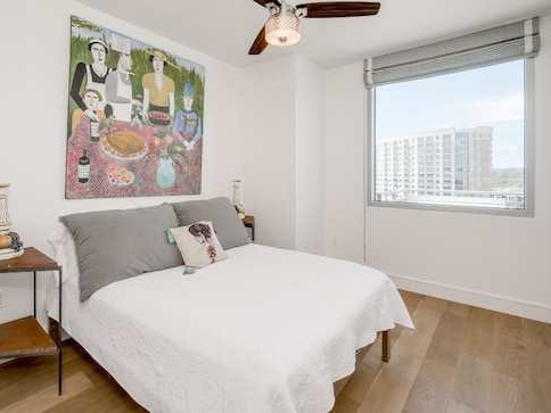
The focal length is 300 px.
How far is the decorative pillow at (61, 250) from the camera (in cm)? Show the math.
Edges: (56, 222), (78, 288)
Real size ≈ 45.0 cm
Apparent size = sqrt((78 - 56)^2 + (288 - 222)^2) = 70 px
Distance from the camera = focal length * real size / apparent size = 300 * 45.0 / 70 = 192.9 cm
